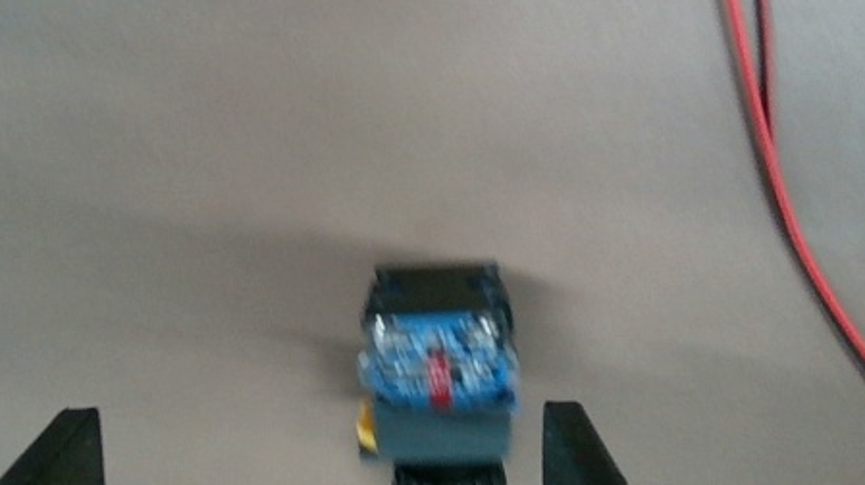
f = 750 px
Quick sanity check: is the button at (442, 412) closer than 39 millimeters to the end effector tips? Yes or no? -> yes
